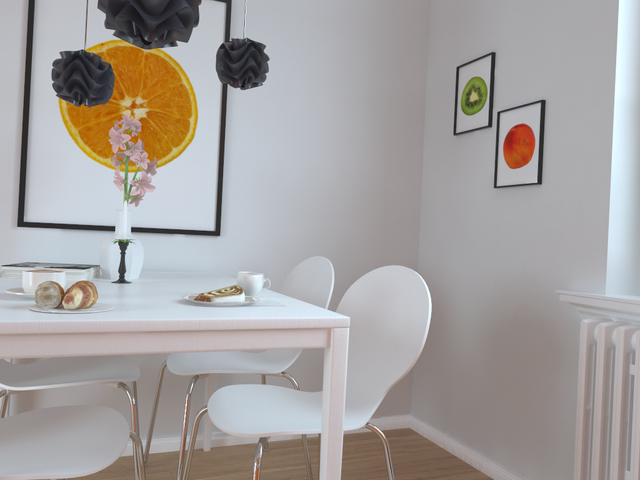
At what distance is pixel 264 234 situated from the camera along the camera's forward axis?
8.33ft

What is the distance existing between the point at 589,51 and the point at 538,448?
1.45 m

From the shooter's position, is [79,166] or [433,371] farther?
[433,371]

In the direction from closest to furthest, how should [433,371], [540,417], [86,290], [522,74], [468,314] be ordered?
1. [86,290]
2. [540,417]
3. [522,74]
4. [468,314]
5. [433,371]

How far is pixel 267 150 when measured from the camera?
254 cm

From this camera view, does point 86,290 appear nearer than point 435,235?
Yes

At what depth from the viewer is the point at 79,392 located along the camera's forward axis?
2.25 meters

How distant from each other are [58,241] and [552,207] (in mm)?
1915

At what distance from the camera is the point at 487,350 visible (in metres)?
2.35

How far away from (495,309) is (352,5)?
5.18 ft

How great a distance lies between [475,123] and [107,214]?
164 centimetres

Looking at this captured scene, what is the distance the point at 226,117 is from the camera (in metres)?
2.46

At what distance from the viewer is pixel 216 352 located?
2.26 metres

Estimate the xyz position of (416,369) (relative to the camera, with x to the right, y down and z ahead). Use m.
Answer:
(0.58, 0.69, 2.82)

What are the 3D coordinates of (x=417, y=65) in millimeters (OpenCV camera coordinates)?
(582, -859, 2834)

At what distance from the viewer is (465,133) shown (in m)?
2.54

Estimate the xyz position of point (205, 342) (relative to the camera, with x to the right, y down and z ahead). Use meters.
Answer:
(-0.20, 0.22, 1.14)

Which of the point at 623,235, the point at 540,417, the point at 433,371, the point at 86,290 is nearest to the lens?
the point at 86,290

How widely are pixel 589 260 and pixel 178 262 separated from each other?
1.60 m

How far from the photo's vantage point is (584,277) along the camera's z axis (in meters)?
1.91

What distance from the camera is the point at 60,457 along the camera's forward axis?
3.83ft

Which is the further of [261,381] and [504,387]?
[261,381]

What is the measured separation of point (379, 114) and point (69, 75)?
1.60 meters
